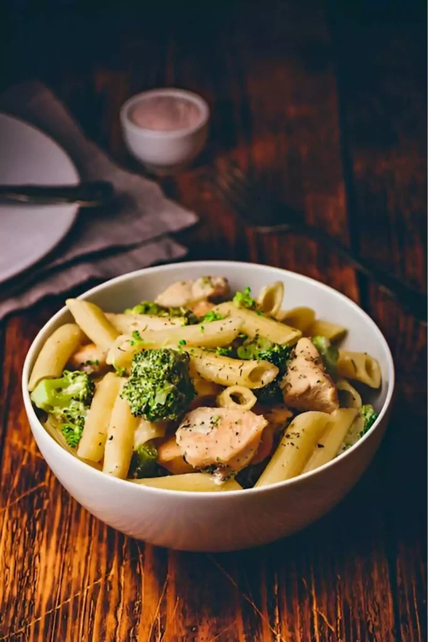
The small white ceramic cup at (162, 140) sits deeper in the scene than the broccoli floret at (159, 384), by 29 cm.
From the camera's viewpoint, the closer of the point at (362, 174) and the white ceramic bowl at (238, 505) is the white ceramic bowl at (238, 505).
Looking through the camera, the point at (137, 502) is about 51 cm away.
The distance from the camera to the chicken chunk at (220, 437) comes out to 52 cm.
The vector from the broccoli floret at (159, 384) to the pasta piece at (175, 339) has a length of 5 cm.
